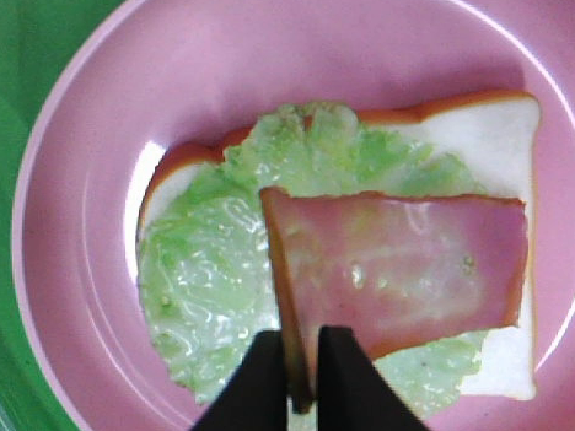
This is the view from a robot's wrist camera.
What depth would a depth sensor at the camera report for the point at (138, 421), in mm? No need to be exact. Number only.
214
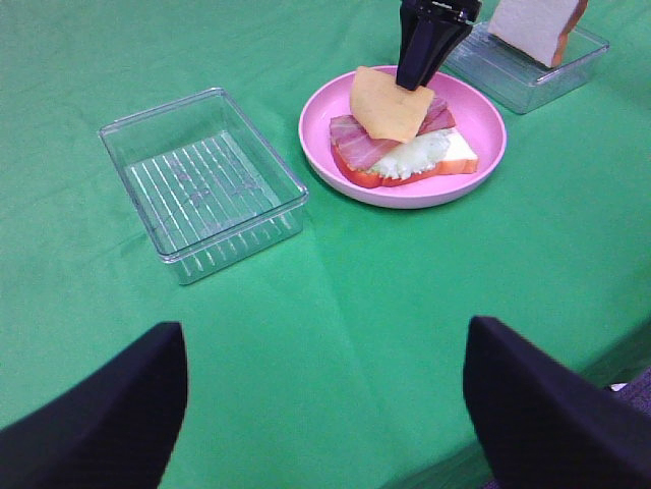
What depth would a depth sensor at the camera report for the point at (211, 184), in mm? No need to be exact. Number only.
508
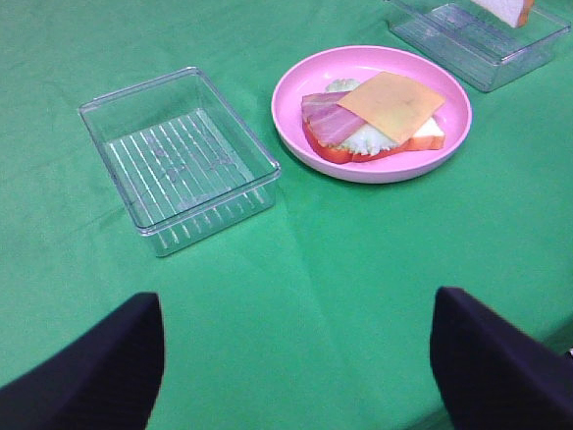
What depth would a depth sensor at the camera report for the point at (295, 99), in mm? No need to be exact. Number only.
546
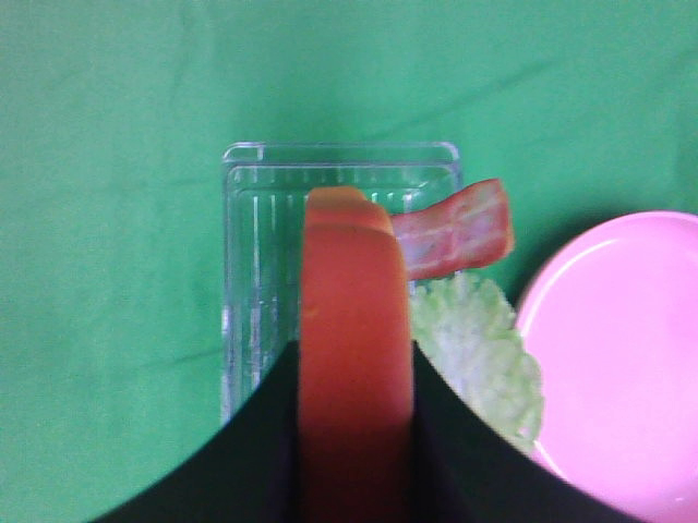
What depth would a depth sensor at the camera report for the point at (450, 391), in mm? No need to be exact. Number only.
93
